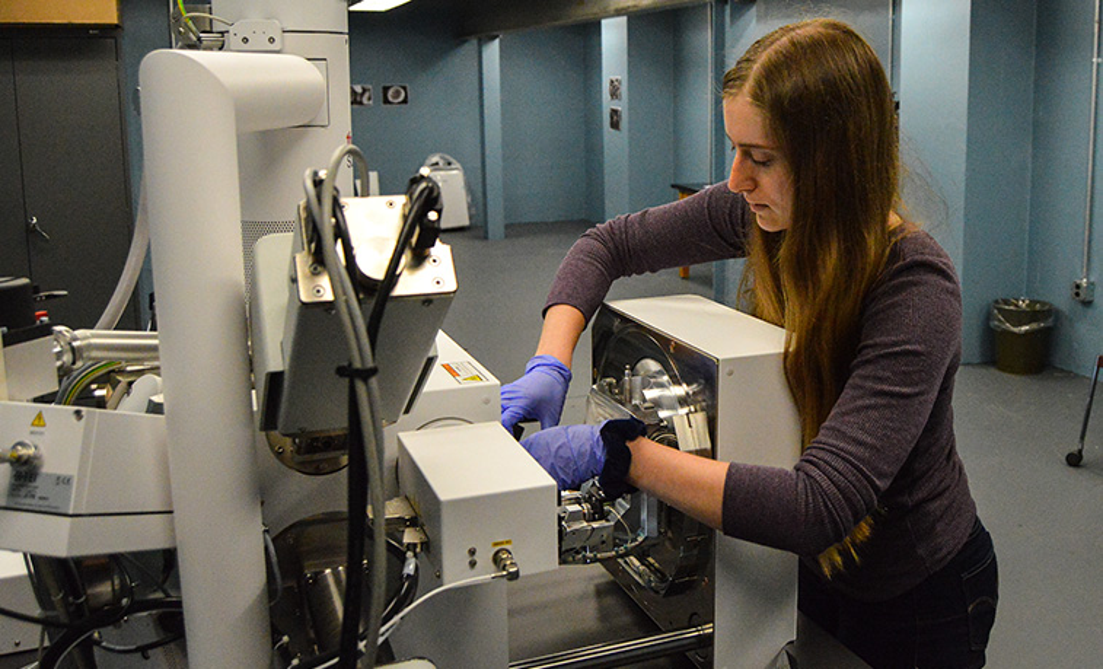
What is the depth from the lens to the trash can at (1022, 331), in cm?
430.1
